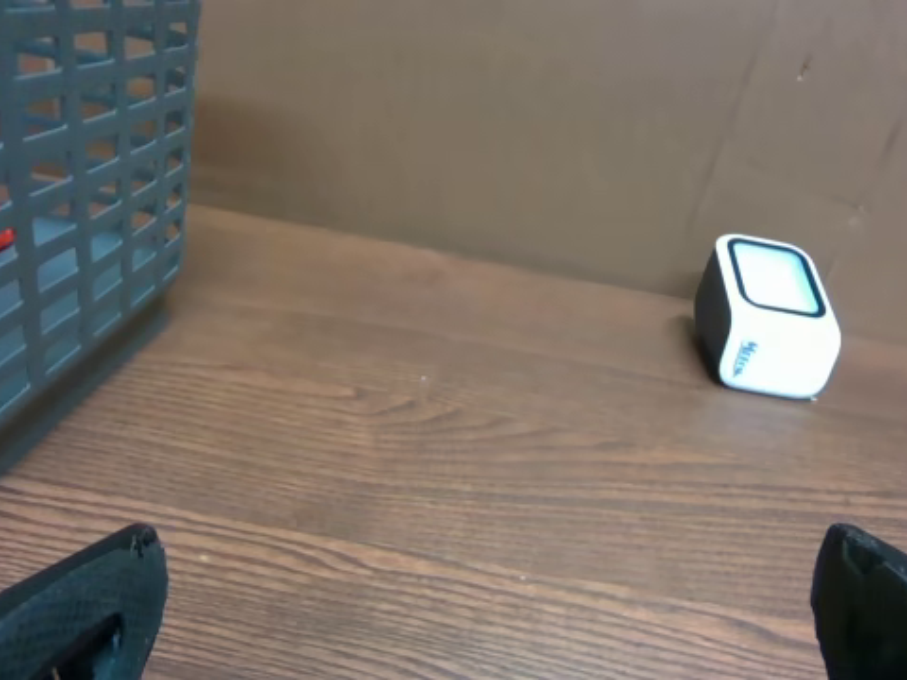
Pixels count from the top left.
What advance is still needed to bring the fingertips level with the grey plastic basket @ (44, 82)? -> 19 cm more.
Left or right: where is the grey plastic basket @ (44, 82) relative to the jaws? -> Left, judging by the image.
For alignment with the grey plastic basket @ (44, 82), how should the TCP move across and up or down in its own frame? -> It's 17 cm left and 6 cm up in the gripper's frame.
